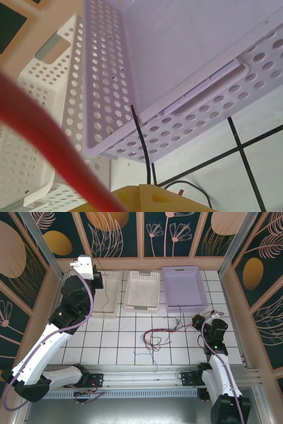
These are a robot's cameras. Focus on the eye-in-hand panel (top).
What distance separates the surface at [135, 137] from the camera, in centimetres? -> 25.0 cm
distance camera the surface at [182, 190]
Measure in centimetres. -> 26.3 cm
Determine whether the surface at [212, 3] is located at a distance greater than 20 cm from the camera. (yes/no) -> Yes
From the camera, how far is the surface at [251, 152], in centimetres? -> 23.3 cm
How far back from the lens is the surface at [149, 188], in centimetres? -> 8.7 cm
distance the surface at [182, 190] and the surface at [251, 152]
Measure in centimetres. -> 7.3 cm
